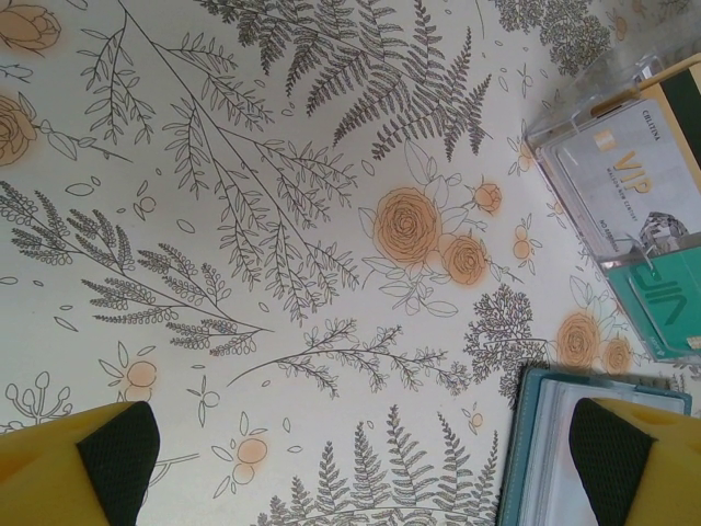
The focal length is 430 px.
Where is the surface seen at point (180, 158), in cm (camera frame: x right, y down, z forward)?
(-7.2, -4.3, 17.5)

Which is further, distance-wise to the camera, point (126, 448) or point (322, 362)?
point (322, 362)

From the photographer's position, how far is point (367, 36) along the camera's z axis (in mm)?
212

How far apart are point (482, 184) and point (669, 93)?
101 mm

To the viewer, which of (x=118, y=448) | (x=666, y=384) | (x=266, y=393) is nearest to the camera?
(x=118, y=448)

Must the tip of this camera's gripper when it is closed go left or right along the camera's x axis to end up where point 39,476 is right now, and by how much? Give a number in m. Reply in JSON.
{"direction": "left", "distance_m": 0.048}

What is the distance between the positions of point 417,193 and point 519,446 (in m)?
0.156

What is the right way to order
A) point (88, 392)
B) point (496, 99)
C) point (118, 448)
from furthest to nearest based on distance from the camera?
point (496, 99), point (88, 392), point (118, 448)

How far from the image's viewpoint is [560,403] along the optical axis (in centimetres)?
24.9

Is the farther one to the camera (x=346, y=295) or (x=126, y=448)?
(x=346, y=295)

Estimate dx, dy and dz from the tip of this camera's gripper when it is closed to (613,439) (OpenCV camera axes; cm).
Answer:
(4.6, -0.2, -1.6)

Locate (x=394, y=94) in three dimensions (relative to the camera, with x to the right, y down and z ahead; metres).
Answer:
(0.021, -0.087, 0.218)

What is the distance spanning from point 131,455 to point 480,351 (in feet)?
0.636

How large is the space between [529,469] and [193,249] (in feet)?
0.714

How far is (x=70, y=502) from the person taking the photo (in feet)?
0.223

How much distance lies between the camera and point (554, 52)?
268mm

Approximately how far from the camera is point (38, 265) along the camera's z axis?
6.07 inches

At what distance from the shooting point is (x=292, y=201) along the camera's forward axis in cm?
19.5

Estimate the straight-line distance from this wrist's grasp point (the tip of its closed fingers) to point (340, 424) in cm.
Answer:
11.8

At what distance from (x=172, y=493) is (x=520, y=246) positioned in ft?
0.716

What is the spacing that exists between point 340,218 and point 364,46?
0.087m

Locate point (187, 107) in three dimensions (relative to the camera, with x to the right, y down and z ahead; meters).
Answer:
(-0.069, -0.065, 0.176)

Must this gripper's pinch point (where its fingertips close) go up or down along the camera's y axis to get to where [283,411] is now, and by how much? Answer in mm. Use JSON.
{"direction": "down", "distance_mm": 32}

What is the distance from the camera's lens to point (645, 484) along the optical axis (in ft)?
0.229

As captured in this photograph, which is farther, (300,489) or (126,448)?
(300,489)

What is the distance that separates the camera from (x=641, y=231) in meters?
0.257

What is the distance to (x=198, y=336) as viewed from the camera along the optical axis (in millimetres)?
177
